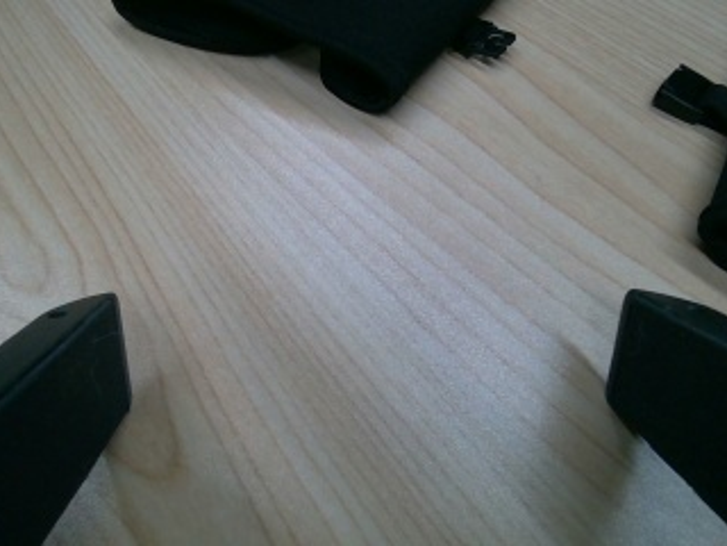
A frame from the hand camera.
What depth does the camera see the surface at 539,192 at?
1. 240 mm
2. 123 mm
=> 2
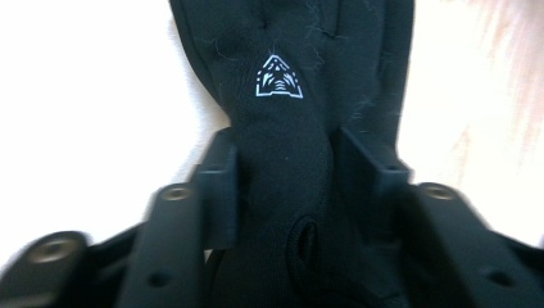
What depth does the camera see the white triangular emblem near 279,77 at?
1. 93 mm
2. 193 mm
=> 1
